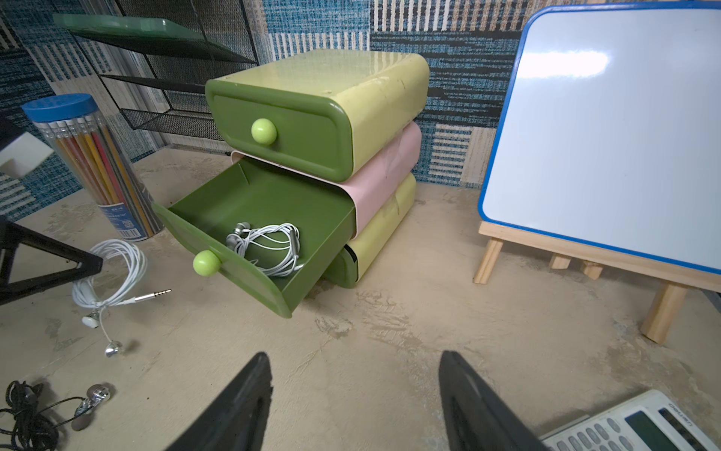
Is the gripper's right side, from the camera's view, the side facing the calculator? yes
If a robot sorting these two by position mixed up its rule and ordered them right-to-left instead of left-to-right, which comes first, the calculator or the light-green knob at pixel column 206, row 262? the calculator
